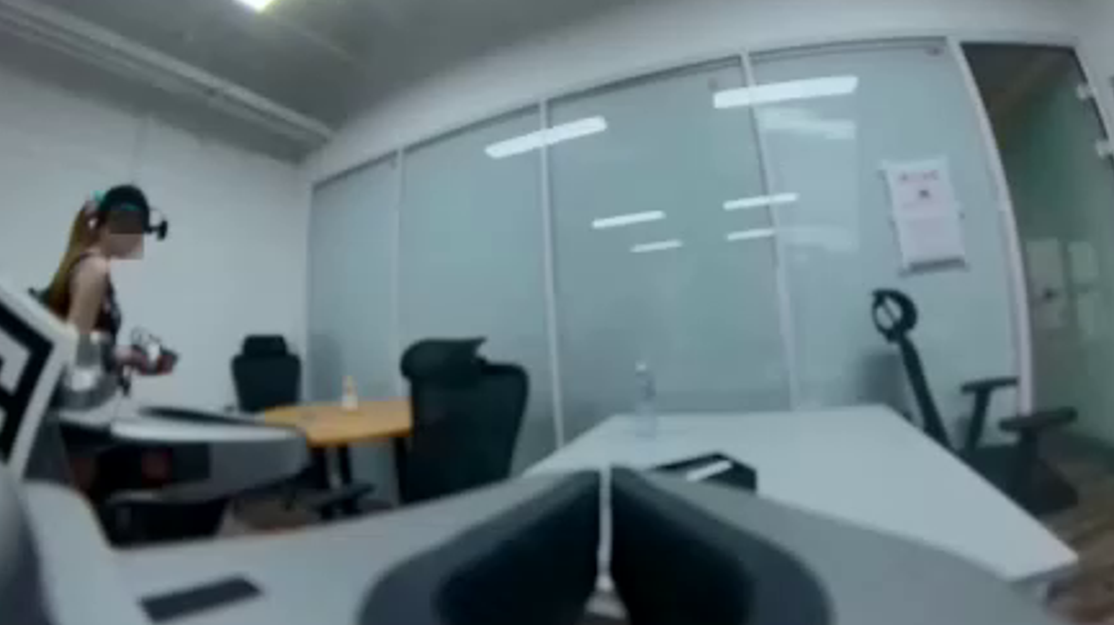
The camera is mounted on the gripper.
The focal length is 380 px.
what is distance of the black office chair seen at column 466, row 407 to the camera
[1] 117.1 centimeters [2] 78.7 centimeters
1
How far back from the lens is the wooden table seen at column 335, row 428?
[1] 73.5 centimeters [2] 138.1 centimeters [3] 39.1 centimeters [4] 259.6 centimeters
2
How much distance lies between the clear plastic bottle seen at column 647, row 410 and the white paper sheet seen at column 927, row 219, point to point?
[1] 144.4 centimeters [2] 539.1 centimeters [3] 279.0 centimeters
1
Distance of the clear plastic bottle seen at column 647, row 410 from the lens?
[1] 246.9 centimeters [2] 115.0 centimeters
2
